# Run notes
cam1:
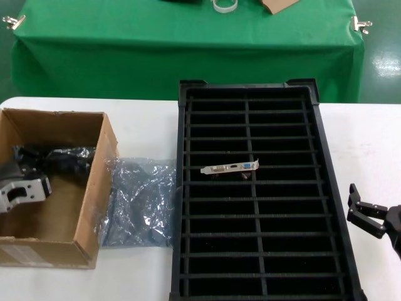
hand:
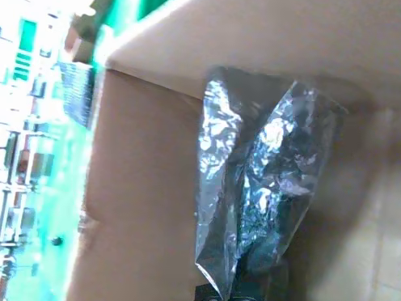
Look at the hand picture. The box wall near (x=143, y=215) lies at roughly 0.233 m from the camera.
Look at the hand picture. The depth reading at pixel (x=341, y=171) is 0.231 m.
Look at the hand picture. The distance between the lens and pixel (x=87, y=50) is 1.015 m.
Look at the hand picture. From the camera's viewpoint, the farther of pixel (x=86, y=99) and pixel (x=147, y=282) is pixel (x=86, y=99).
